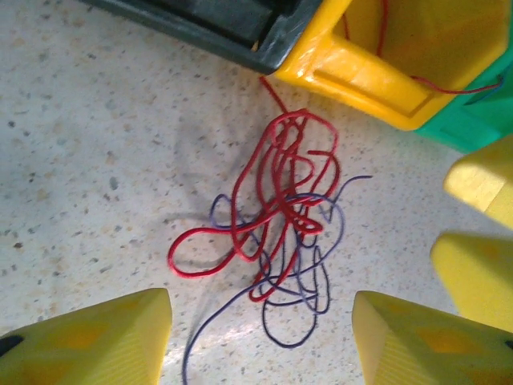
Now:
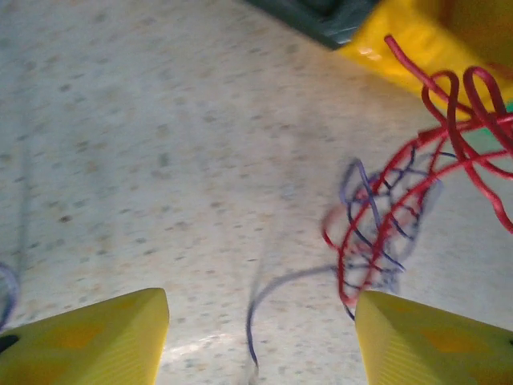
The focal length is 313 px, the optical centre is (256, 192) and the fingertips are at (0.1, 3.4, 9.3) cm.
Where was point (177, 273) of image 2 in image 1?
[133, 288]
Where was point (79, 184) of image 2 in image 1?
[31, 212]
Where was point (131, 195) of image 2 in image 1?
[83, 218]
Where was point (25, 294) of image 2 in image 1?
out of view
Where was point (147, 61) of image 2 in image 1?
[91, 93]
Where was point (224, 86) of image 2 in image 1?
[169, 110]
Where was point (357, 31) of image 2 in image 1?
[288, 58]
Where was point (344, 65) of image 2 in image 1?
[284, 83]
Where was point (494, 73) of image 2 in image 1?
[420, 87]
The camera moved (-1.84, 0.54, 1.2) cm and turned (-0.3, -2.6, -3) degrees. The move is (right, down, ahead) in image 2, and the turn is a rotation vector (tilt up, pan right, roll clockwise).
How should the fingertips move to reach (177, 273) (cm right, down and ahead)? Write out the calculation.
Match in image 1: (133, 288)
Lens distortion: small
Without the rotation = (133, 288) rotated by (0.3, 2.6, 3) degrees = (145, 279)
Shift in x = 145 - 177 = -32 px
Pixels from centre = 145 - 256 = -111 px
Depth = (focal length * move right - pixels from centre * move ahead) / shift = (313 * (-1.84) - (-111) * 1.2) / (-32) = (-575.92 - (-133.2)) / (-32) = -442.72 / (-32) = 13.8 cm
Right of the camera = (x - centre x) * depth / focal length = (177 - 256) * 13.8 / 313 = -3.5 cm
Down from the camera = (y - centre y) * depth / focal length = (273 - 192) * 13.8 / 313 = 3.6 cm
Offset = (right, down, depth) - fingertips = (-3.5, 3.6, 13.8) - (0.1, 3.4, 9.3) = (-3.6, 0.2, 4.5) cm
Between the fingers? no
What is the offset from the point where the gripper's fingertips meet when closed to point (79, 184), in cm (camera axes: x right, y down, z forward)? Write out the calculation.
Match in image 1: (31, 212)
Lens distortion: small
Without the rotation = (31, 212) rotated by (0.3, 2.6, 3) degrees = (51, 199)
Shift in x = 51 - 79 = -28 px
Pixels from centre = 51 - 256 = -205 px
Depth = (focal length * move right - pixels from centre * move ahead) / shift = (313 * (-1.84) - (-205) * 1.2) / (-28) = (-575.92 - (-246)) / (-28) = -329.92 / (-28) = 11.8 cm
Right of the camera = (x - centre x) * depth / focal length = (79 - 256) * 11.8 / 313 = -6.7 cm
Down from the camera = (y - centre y) * depth / focal length = (184 - 192) * 11.8 / 313 = -0.3 cm
Offset = (right, down, depth) - fingertips = (-6.7, -0.3, 11.8) - (0.1, 3.4, 9.3) = (-6.8, -3.7, 2.5) cm
Between the fingers? no
